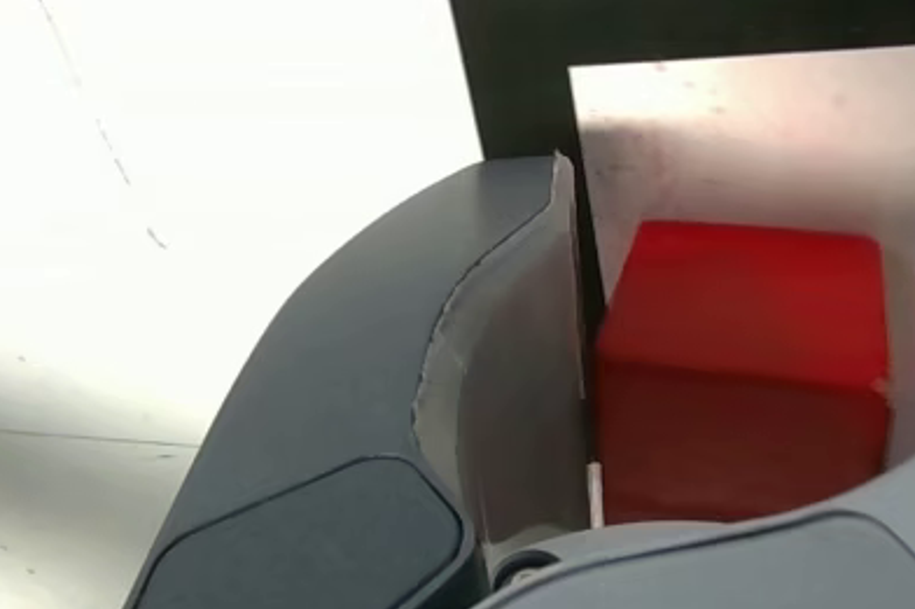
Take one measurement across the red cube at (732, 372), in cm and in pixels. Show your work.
Actual span ~ 3.9 cm
Edges: (598, 372), (888, 372)
Span in the image = 888 - 598 = 290 px
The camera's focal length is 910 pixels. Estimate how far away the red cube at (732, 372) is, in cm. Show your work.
Depth = focal length * actual span / span in the image = 910 * 3.9 / 290 = 12.2 cm
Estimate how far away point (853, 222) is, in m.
0.150
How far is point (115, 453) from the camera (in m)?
0.236
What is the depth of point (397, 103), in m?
0.159
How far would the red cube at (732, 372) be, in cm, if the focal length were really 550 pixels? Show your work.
Depth = focal length * actual span / span in the image = 550 * 3.9 / 290 = 7.4 cm
